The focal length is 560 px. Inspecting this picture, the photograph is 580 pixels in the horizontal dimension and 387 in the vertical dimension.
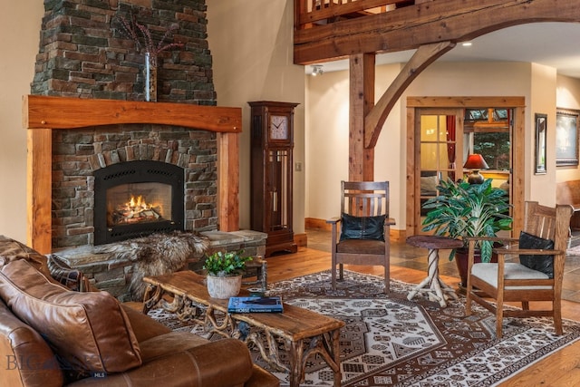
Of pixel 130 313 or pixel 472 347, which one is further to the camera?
pixel 472 347

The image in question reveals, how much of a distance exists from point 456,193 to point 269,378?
340cm

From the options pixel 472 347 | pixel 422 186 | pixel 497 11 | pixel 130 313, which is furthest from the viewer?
pixel 422 186

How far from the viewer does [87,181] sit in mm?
5094

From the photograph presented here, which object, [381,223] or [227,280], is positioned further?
[381,223]

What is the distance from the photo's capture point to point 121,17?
5.21m

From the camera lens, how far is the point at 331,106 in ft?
30.0

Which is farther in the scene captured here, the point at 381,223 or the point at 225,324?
the point at 381,223

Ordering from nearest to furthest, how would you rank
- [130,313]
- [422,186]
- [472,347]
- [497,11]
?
[130,313], [472,347], [497,11], [422,186]

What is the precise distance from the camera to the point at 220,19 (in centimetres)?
652

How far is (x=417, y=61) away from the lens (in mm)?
5766

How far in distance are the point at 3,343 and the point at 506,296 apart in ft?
10.5

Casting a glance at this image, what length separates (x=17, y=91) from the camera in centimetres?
502

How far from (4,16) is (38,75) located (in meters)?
0.57

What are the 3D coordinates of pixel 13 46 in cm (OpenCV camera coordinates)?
(-249, -132, 499)

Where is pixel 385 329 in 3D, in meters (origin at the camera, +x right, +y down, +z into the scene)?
(0.69, 0.98, 4.01)

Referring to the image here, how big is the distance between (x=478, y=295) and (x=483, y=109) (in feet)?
13.7

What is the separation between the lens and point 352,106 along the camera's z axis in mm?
6418

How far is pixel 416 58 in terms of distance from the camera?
19.0 feet

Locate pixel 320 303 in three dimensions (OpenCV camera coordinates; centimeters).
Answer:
(26, 93, 470)

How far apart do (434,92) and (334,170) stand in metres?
2.08

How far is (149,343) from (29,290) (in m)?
0.60

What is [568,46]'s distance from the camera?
695 cm
